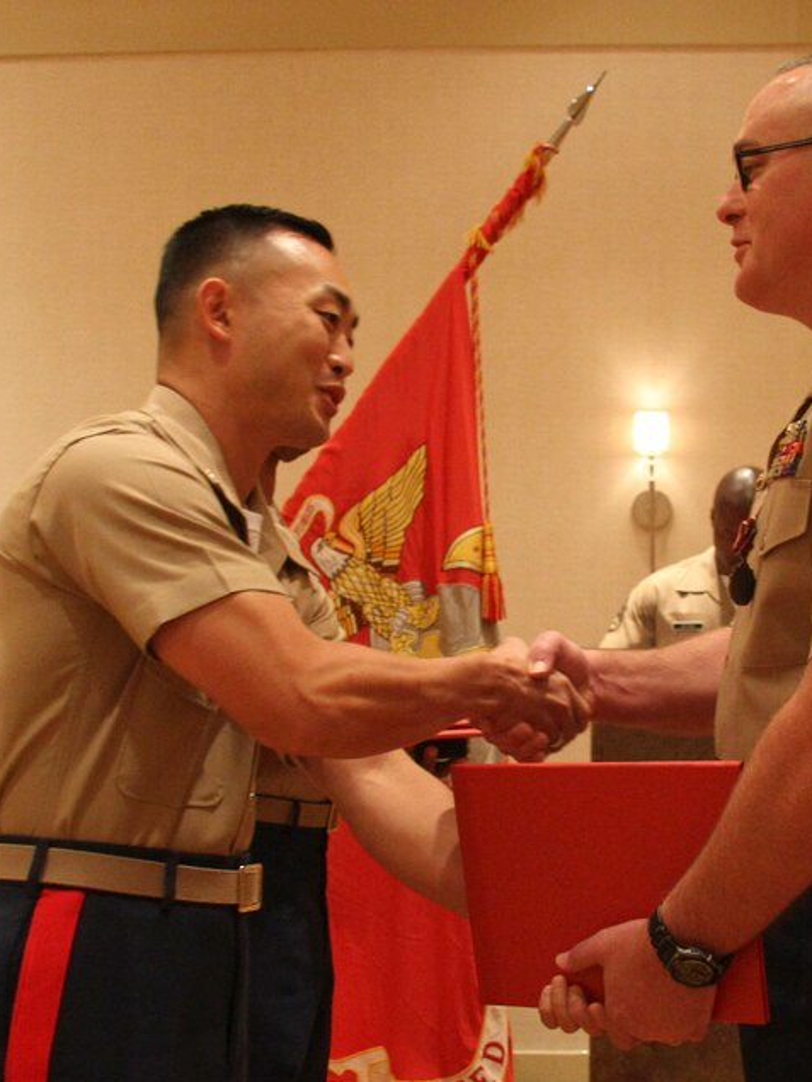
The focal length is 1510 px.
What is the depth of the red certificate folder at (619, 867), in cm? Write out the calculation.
Endpoints: (474, 952), (763, 952)
Actual span ≈ 26.0 cm
Span in the image = 763 - 474 = 289 px
Depth = focal length * actual span / span in the image = 1510 * 26.0 / 289 = 135.8 cm
